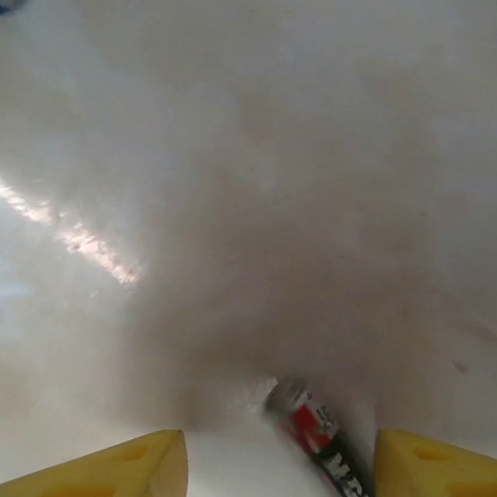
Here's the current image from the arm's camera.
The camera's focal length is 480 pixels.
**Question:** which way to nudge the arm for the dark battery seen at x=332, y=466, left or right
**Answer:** right

